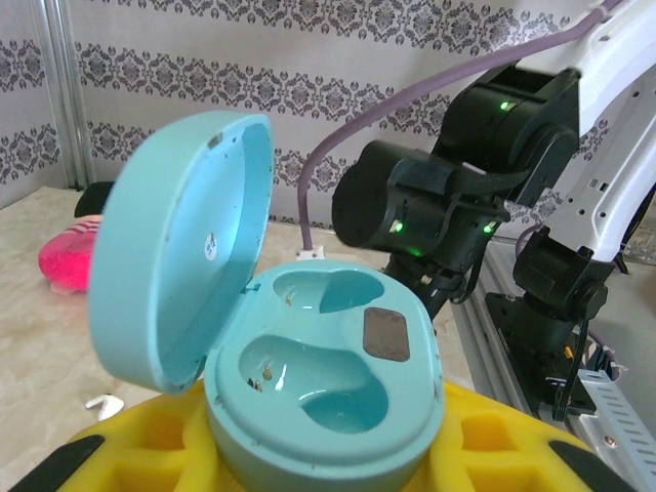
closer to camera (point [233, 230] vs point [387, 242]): point [233, 230]
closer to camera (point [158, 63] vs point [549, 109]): point [549, 109]
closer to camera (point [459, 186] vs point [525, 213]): point [459, 186]
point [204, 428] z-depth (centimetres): 6.5
